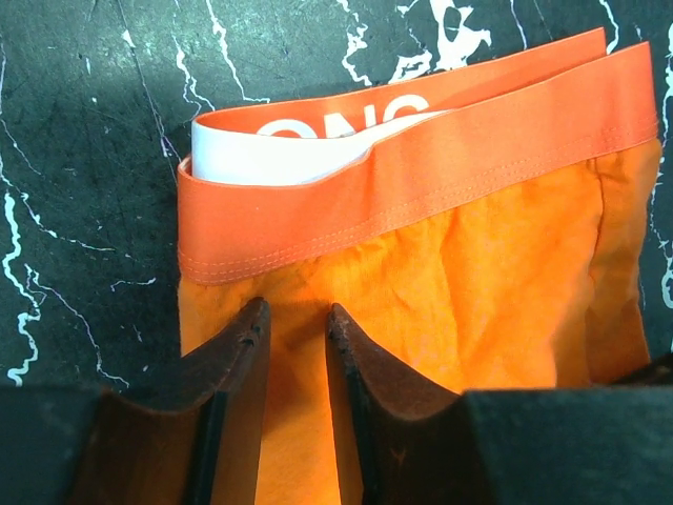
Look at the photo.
more remote of pixel (252, 35) and pixel (468, 317): Pixel (468, 317).
pixel (424, 33) depth (from camera): 5.6 inches.
measured depth of pixel (76, 57): 4.4 inches.
distance camera to pixel (314, 369): 6.1 inches.
pixel (373, 169) z-depth: 5.3 inches.
distance from pixel (314, 369) to pixel (424, 33): 4.5 inches.
